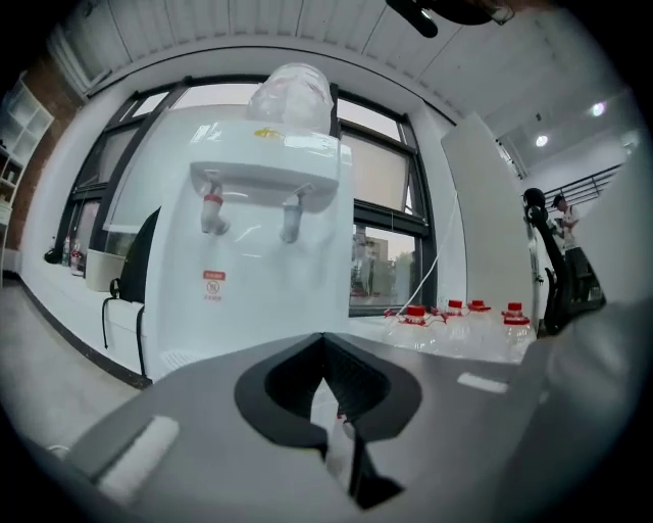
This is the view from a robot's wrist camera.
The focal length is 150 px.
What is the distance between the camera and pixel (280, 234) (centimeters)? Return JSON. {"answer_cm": 23.1}
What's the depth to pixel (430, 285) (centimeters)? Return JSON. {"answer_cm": 108.1}
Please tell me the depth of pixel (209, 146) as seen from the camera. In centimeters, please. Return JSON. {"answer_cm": 18.0}
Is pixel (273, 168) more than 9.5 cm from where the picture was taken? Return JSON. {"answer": true}
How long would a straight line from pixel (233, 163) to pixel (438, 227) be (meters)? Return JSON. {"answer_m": 1.384}
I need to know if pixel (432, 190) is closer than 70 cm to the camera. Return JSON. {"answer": false}
